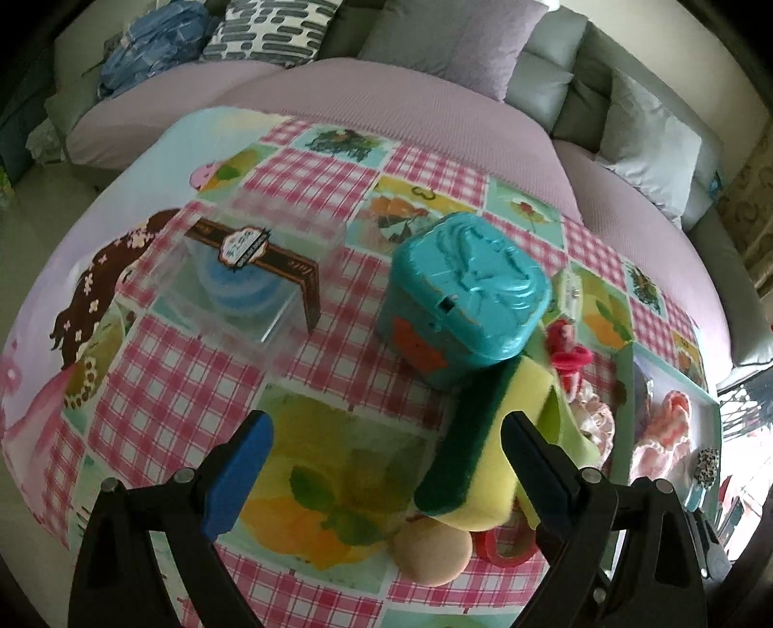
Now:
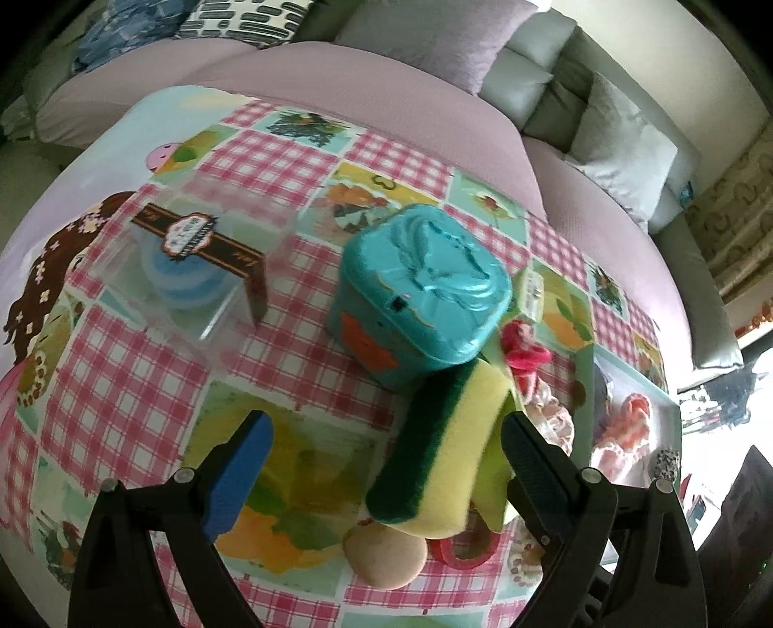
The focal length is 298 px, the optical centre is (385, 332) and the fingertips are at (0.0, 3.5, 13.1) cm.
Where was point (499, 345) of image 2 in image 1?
[543, 345]
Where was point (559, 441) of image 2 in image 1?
[602, 436]
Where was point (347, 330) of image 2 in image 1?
[398, 333]
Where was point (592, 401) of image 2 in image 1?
[632, 400]
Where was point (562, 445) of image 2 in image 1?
[605, 440]
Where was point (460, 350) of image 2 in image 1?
[504, 346]
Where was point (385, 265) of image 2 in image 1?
[433, 269]
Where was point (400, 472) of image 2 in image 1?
[446, 469]
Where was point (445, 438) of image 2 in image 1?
[491, 433]
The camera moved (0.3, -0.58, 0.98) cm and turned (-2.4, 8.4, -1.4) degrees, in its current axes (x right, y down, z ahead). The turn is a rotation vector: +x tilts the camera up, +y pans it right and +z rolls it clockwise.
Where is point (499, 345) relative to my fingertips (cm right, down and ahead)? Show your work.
In image 1: (543, 345)
Lens distortion: too large to triangulate
Depth by eye ≈ 16.0 cm
Right of the camera ≈ 6.5 cm
Down from the camera ≈ 0.7 cm
Offset = (right, down, depth) − fingertips = (6.5, 0.7, 16.0) − (0.0, 3.5, 13.1) = (6.5, -2.8, 2.9) cm
Would the fingertips close on that exact spot? no
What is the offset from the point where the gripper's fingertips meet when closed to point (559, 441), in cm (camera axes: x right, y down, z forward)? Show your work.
In image 1: (602, 436)
Lens distortion: too large to triangulate
Depth by eye ≈ 17.4 cm
Right of the camera ≈ 12.4 cm
Down from the camera ≈ 7.7 cm
Offset = (right, down, depth) − fingertips = (12.4, 7.7, 17.4) − (0.0, 3.5, 13.1) = (12.4, 4.2, 4.3) cm
Would the fingertips close on that exact spot? no
